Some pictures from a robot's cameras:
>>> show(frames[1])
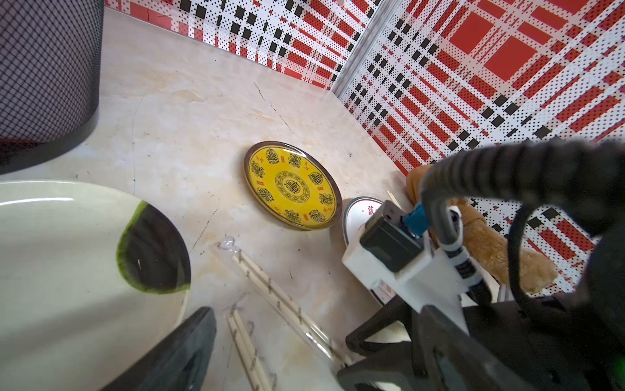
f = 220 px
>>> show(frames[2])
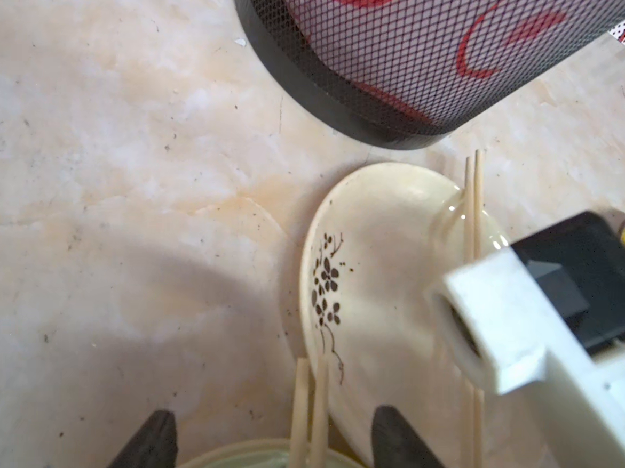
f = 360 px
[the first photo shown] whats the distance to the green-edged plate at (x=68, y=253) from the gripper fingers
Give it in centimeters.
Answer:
16.9 cm
